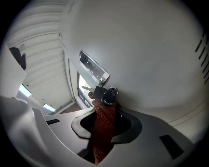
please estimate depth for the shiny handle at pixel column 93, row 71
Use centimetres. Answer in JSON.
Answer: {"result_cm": 10.6}
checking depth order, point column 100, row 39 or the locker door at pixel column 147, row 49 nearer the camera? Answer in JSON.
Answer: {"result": "locker door at pixel column 147, row 49"}
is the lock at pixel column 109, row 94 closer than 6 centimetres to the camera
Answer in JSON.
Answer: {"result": false}
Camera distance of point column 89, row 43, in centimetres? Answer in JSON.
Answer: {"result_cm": 8.3}
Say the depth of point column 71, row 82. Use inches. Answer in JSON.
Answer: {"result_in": 80.5}
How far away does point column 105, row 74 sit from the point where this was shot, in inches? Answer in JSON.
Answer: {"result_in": 3.6}
